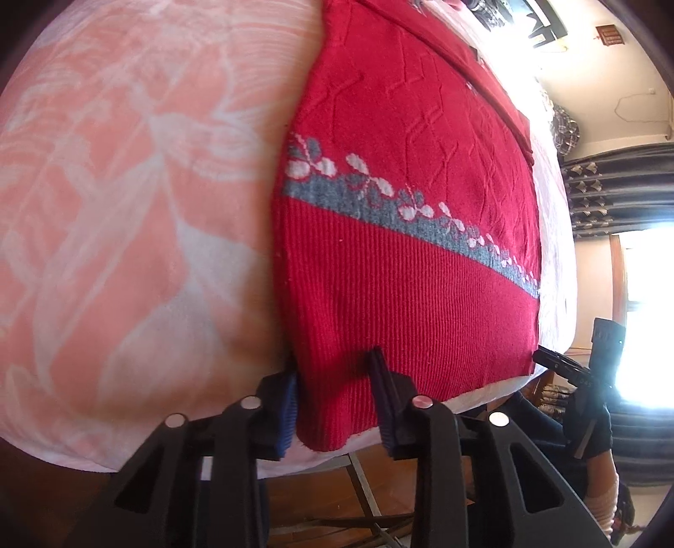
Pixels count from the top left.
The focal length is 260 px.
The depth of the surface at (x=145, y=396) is 7.3 centimetres.
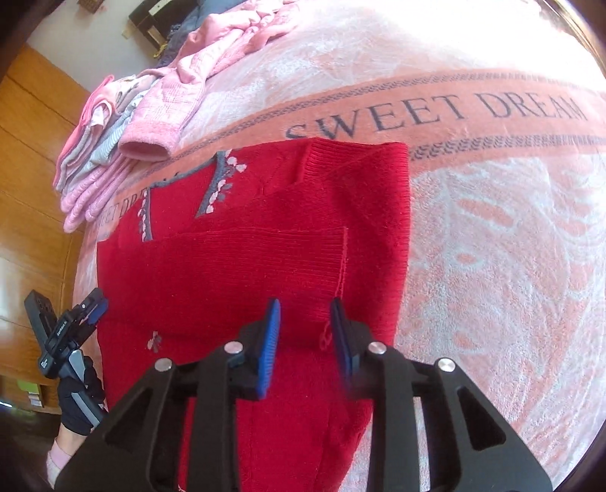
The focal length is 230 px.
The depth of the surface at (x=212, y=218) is 20.5 centimetres.
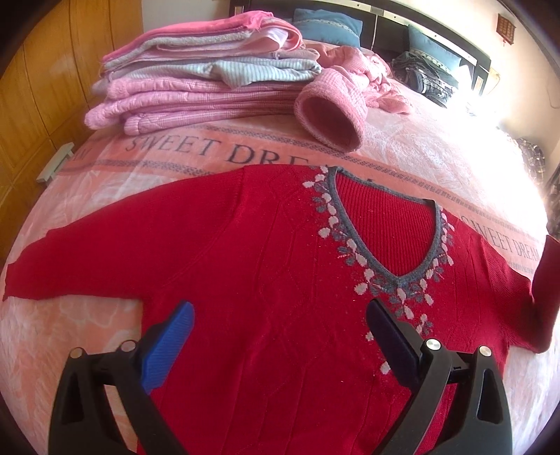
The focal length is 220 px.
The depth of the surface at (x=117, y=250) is 18.2 centimetres.
